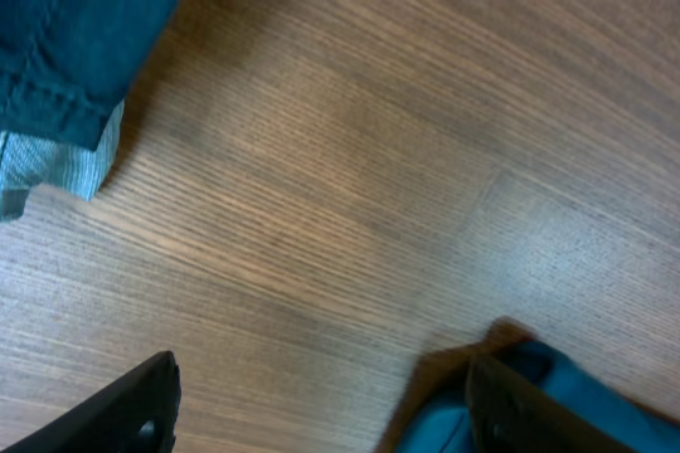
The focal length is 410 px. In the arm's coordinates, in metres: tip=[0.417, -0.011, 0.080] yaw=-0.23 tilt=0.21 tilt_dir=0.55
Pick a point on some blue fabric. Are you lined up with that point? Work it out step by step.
Blue fabric: at (440, 429)
Where the gripper would land: (293, 241)
Offset right in the picture ≈ 0.077 m
Offset up in the picture ≈ -0.109 m
Picture right, in the arm's axes = (cos(yaw), sin(yaw)) = (cos(-0.23), sin(-0.23)) = (0.974, -0.228)
Picture up, in the arm's axes = (-sin(yaw), cos(yaw)) = (0.228, 0.974)
Move = offset right · picture right + offset up · picture up = 0.077 · (0.974, -0.228) + (-0.109) · (0.228, 0.974) = (0.050, -0.124) m
Goal = tip + move = (0.417, -0.011) + (0.050, -0.124) = (0.467, -0.135) m
Length of the move = √(0.050² + (-0.124)²) = 0.134 m
Lined up (within 0.02 m)? 0.134 ≥ 0.02, so no
